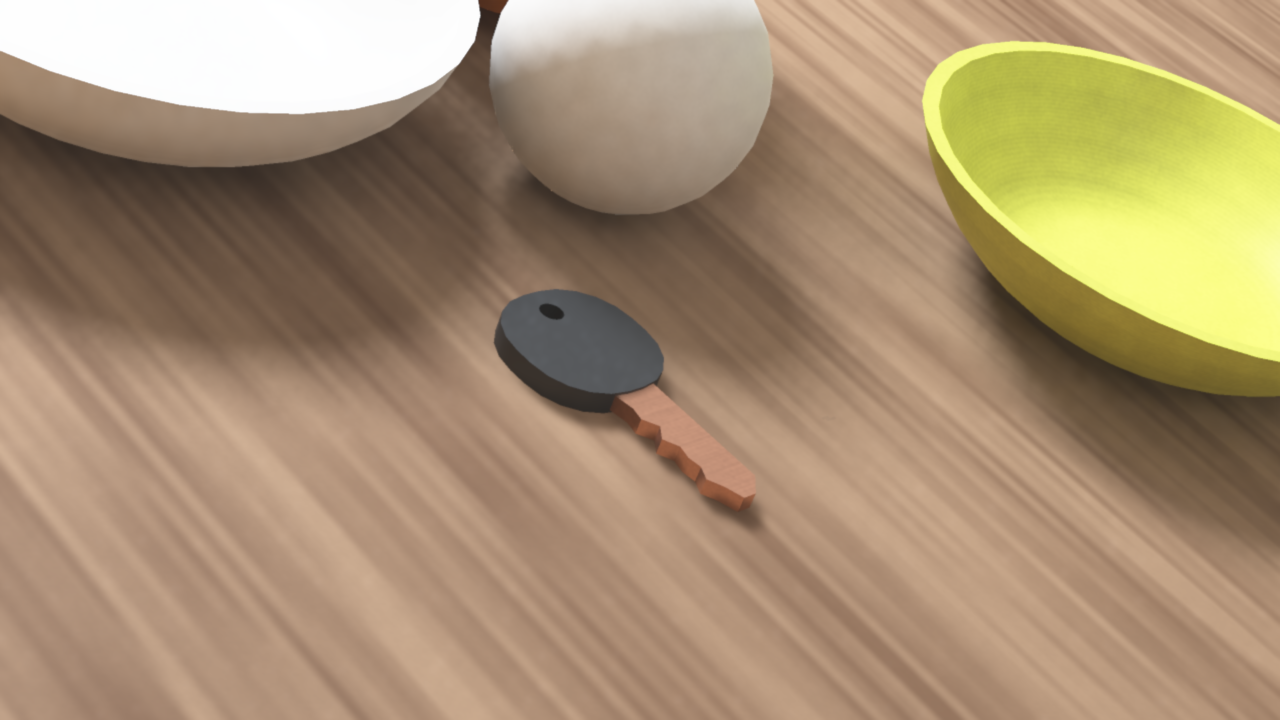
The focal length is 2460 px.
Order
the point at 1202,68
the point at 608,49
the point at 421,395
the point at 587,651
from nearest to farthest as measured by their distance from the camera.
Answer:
the point at 587,651 < the point at 421,395 < the point at 608,49 < the point at 1202,68

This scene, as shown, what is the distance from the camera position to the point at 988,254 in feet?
1.34

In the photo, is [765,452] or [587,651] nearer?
[587,651]

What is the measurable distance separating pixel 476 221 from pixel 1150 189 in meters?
0.14

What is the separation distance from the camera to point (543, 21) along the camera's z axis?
1.257 feet

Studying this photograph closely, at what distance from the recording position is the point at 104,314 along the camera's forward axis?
0.34 m

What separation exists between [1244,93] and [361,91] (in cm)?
22.7

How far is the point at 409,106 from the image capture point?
0.37 metres

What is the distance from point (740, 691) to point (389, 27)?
142 millimetres

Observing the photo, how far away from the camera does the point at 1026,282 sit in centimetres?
40.3

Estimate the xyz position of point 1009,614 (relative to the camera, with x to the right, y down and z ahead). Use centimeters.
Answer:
(5.3, 3.7, 35.5)

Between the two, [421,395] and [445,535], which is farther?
[421,395]

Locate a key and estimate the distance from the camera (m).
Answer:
(615,377), 0.364 m

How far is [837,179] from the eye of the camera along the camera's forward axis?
0.45 metres

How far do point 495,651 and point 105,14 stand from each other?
14.5 centimetres

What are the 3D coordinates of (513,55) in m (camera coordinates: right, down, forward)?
(-0.020, -0.048, 0.387)

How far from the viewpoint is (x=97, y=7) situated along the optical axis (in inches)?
15.77

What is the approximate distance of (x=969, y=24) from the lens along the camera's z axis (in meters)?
0.52
